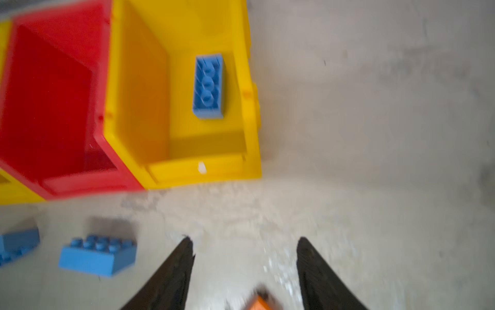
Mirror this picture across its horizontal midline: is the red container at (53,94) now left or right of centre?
Left.
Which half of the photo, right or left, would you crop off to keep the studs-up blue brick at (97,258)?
Right.
